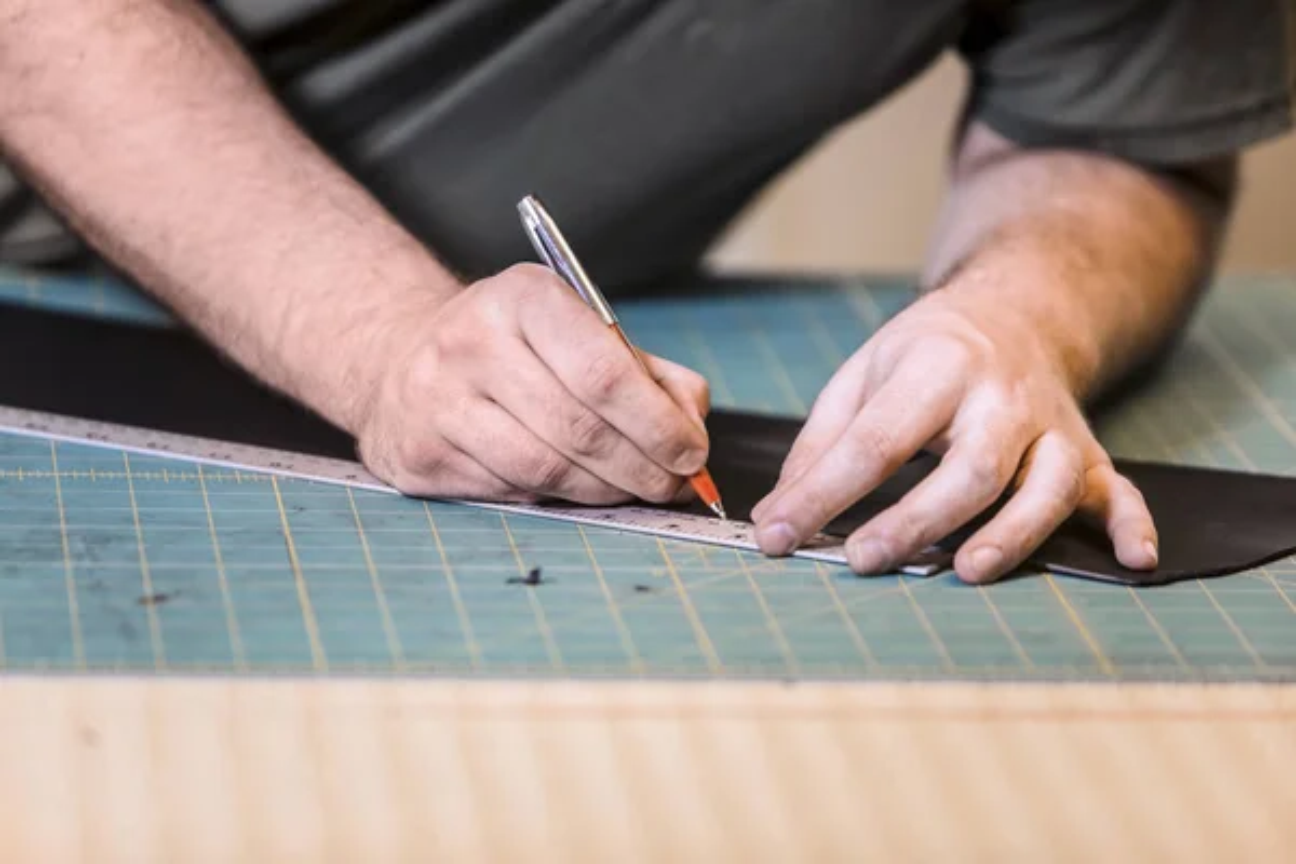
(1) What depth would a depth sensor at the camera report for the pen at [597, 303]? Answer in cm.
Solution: 92.8 centimetres
